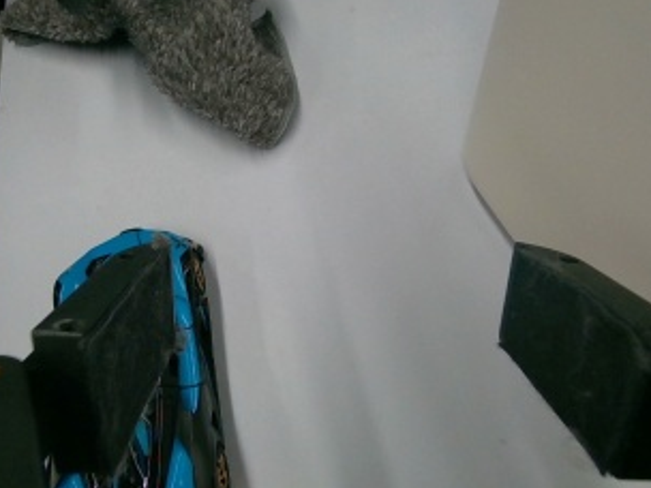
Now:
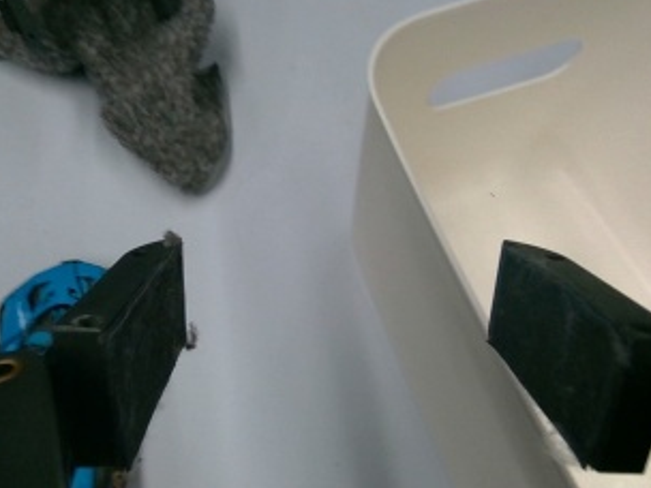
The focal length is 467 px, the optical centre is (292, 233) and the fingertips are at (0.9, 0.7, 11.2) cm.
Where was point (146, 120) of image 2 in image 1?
[203, 65]
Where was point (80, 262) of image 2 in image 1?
[141, 229]
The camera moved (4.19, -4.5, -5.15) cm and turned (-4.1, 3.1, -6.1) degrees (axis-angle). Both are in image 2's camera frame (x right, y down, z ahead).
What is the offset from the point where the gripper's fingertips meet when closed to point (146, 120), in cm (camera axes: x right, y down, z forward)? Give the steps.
Same point in image 1: (203, 65)
Lens distortion: small
Without the rotation = (203, 65) rotated by (4.1, -3.1, 6.1) degrees = (195, 14)
Disparity in y = 14 - 120 = -106 px
Pixels from centre = 14 - 233 = -219 px
Depth = (focal length × move down - pixels from centre × move ahead) / disparity = (467 × (-4.5) - (-219) × (-5.15)) / (-106) = (-2101.5 - 1127.85) / (-106) = -3229.35 / (-106) = 30.5 cm
Right of the camera = (x - centre x) × depth / focal length = (146 - 292) × 30.5 / 467 = -9.5 cm
Down from the camera = (y - centre y) × depth / focal length = (120 - 233) × 30.5 / 467 = -7.4 cm
Offset = (right, down, depth) - fingertips = (-9.5, -7.4, 30.5) - (0.9, 0.7, 11.2) = (-10.4, -8.1, 19.3) cm
Between the fingers? no
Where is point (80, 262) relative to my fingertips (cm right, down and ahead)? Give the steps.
Same point in image 1: (141, 229)
Lens distortion: small
Without the rotation = (141, 229) rotated by (4.1, -3.1, 6.1) degrees = (115, 177)
Disparity in y = 177 - 262 = -85 px
Pixels from centre = 177 - 233 = -56 px
Depth = (focal length × move down - pixels from centre × move ahead) / disparity = (467 × (-4.5) - (-56) × (-5.15)) / (-85) = (-2101.5 - 288.4) / (-85) = -2389.9 / (-85) = 28.1 cm
Right of the camera ≈ -12.9 cm
Down from the camera ≈ 1.8 cm
Offset = (right, down, depth) - fingertips = (-12.9, 1.8, 28.1) - (0.9, 0.7, 11.2) = (-13.8, 1.1, 16.9) cm
Between the fingers? no
